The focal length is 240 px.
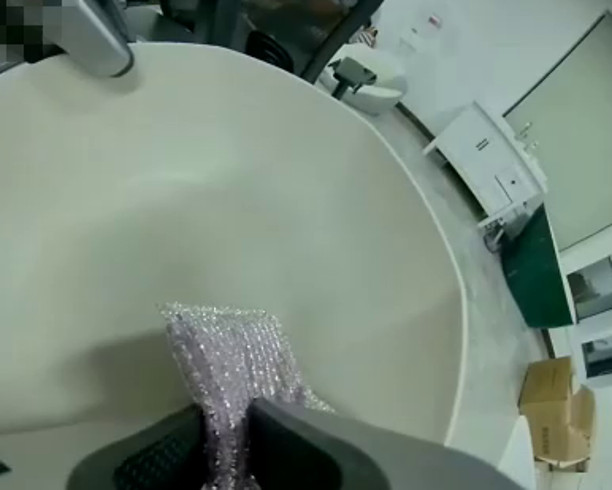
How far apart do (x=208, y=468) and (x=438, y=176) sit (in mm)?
2747

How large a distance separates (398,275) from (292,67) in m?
0.597

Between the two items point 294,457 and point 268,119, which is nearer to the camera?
point 294,457

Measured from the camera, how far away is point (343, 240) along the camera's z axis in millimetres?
173

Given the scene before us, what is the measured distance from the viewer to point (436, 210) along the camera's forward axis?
1.995m

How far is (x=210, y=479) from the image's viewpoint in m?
0.065

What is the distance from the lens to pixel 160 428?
52 millimetres

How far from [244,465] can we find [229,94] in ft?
0.743

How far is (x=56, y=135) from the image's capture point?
0.338ft

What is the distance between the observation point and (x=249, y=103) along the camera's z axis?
0.549 feet

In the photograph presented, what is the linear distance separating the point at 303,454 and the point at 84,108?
0.229 metres

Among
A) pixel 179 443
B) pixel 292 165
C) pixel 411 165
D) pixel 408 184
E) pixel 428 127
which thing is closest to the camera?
pixel 179 443

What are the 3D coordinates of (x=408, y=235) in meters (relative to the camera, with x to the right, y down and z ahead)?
(0.063, -0.007, 0.151)

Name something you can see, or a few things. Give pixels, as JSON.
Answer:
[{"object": "silvery mesh scrubber", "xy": [229, 367]}]

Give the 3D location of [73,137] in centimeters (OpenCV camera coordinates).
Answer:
(-15.4, -8.5, 11.3)

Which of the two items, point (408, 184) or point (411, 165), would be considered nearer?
point (408, 184)

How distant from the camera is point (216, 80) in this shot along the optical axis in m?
0.155

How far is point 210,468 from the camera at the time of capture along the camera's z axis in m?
0.066
